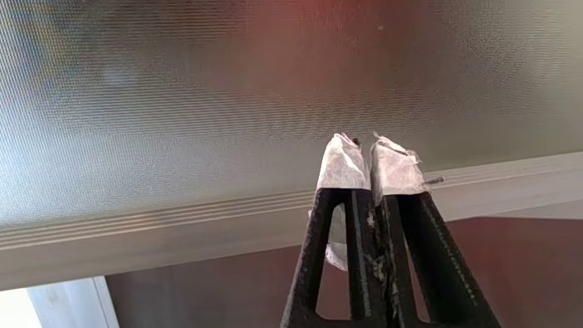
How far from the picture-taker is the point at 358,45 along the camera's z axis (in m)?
0.215

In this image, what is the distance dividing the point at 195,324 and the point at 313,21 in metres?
0.351

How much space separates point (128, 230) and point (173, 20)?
0.092 metres

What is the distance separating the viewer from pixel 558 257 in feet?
1.377

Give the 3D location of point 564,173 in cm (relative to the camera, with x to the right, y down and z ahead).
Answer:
(14.1, 0.5, 26.8)

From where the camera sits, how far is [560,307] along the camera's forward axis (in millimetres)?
458

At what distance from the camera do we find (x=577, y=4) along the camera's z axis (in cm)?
23.4

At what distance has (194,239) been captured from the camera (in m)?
0.244

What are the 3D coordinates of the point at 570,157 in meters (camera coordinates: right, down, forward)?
(0.146, -0.003, 0.272)

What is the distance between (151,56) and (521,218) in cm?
31.1

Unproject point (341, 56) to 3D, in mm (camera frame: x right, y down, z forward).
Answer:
(20, -43, 214)

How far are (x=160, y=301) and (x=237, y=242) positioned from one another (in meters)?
0.256

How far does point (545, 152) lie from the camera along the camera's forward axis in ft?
0.876

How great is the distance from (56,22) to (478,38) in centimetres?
16.5

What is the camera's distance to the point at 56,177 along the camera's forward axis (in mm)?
217

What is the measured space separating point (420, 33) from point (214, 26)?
3.26 inches

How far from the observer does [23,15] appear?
0.631 ft

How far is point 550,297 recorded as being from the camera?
45.1cm
